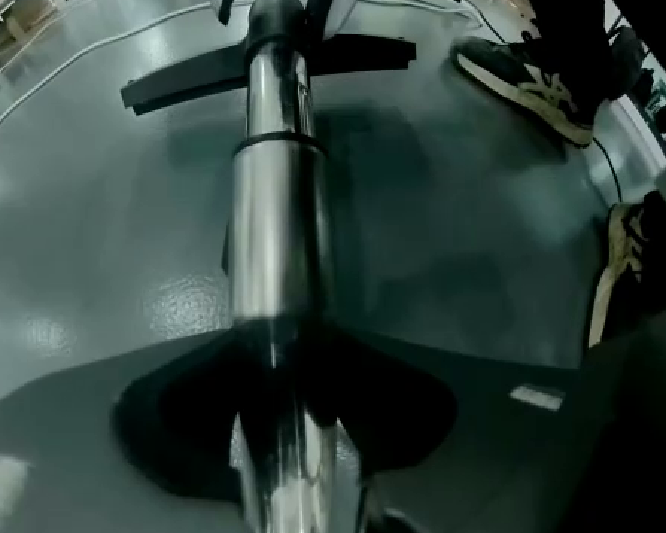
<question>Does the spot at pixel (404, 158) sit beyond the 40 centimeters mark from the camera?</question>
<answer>Nope</answer>
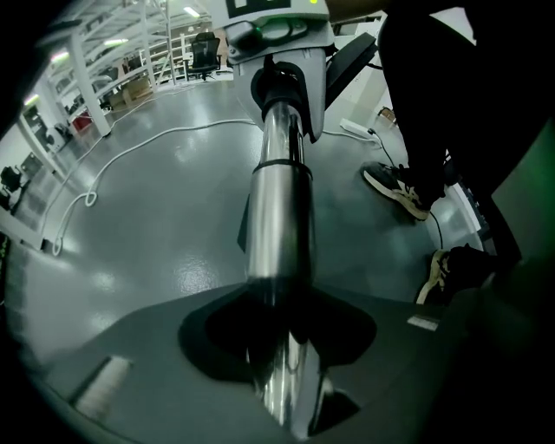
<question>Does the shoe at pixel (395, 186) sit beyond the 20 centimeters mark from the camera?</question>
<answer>Yep</answer>
